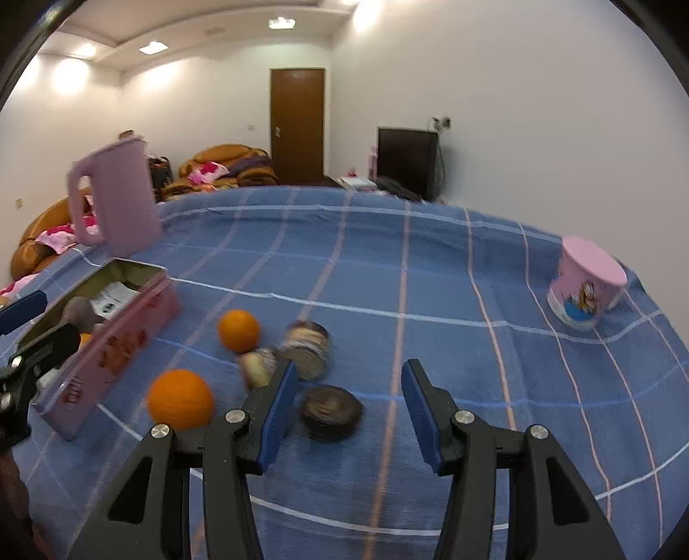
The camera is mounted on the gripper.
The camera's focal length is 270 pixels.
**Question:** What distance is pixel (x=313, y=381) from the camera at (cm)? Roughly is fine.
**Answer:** 18

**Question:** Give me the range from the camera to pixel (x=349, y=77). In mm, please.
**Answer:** 2535

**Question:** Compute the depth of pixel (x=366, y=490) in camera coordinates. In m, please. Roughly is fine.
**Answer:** 0.12

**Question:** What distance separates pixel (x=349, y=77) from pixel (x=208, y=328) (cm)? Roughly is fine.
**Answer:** 366

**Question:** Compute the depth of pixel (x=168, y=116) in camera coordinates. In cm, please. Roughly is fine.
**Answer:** 269

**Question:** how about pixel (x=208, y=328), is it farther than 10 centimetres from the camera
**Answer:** Yes

